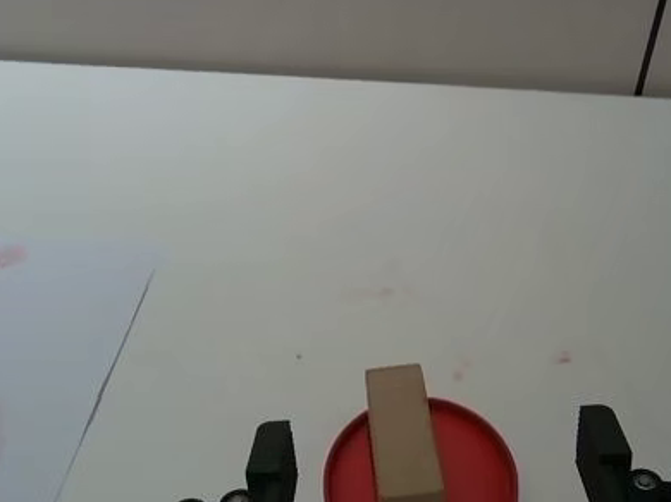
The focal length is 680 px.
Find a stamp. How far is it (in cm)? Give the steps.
Position in the image: (401, 451)
Opposite edges: (374, 459), (437, 452)
Apparent size = √((437 − 374)² + (459 − 452)²) = 63 px
Real size ≈ 1.9 cm
Depth = focal length × real size ÷ apparent size = 680 × 1.9 ÷ 63 = 20.5 cm
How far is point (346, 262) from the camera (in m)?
0.320
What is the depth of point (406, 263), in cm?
32.1
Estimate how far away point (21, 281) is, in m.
0.300
